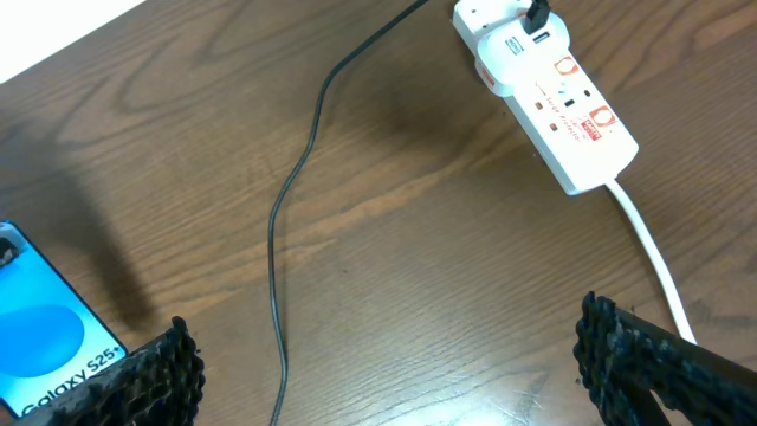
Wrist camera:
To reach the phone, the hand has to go left.
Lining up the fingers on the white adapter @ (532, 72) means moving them 12.4 cm to the right and 4.5 cm up.
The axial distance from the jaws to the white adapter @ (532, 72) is 25.2 cm.
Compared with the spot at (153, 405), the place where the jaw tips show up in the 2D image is higher.
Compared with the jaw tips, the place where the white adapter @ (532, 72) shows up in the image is higher.
